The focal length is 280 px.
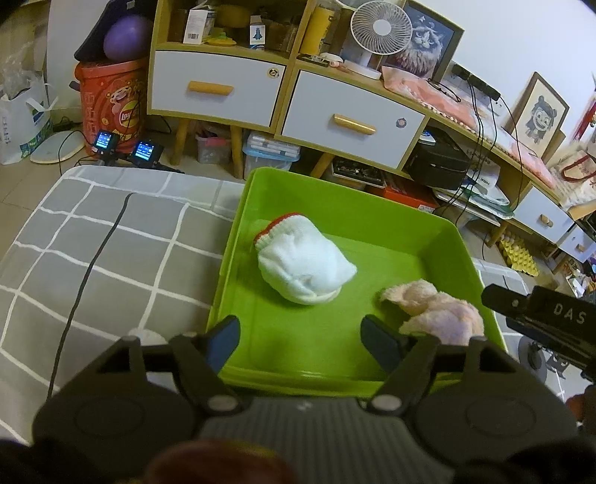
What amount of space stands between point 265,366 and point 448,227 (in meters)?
0.268

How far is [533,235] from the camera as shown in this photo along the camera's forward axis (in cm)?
122.7

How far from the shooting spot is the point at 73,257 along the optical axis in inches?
7.83

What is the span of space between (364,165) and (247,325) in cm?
76.0

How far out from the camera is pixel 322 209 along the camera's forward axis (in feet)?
0.997

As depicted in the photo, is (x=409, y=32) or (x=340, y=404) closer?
(x=340, y=404)

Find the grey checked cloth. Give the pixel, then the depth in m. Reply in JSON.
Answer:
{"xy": [112, 238], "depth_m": 0.228}

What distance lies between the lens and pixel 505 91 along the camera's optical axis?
2.485ft

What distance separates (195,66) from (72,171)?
0.479 metres

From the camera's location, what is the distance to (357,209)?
305 mm

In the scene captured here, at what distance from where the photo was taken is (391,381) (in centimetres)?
6.7

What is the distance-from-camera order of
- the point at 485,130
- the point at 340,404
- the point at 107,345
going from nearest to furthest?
the point at 340,404, the point at 107,345, the point at 485,130

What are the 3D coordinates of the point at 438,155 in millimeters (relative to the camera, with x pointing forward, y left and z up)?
(704, -392, 294)

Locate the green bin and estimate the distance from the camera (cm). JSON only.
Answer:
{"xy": [346, 216], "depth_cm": 31.1}

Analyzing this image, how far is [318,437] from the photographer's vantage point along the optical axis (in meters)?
0.048

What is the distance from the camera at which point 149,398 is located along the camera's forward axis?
54 mm

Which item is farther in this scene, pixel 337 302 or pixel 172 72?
pixel 172 72

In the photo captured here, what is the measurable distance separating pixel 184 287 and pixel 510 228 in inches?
58.91

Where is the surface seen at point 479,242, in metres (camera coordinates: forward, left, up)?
(1.065, -0.786, 0.060)
